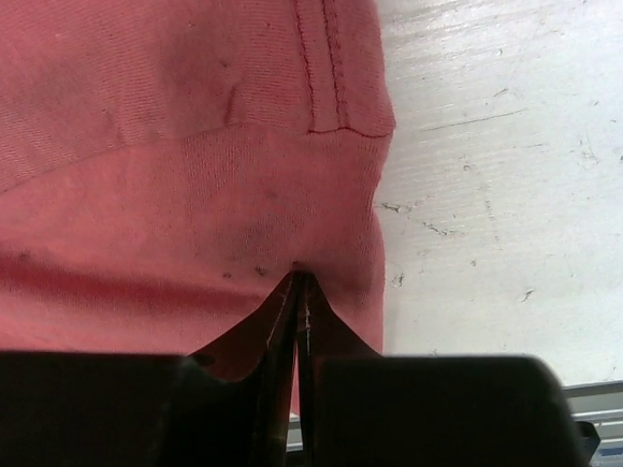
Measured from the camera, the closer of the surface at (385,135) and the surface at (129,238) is the surface at (385,135).
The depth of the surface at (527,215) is 133 mm.
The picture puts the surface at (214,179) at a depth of 123 mm.
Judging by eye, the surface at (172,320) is 164 mm from the camera.
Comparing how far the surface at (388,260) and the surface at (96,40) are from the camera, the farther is the surface at (388,260).
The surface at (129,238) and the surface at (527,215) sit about 130 mm from each other.
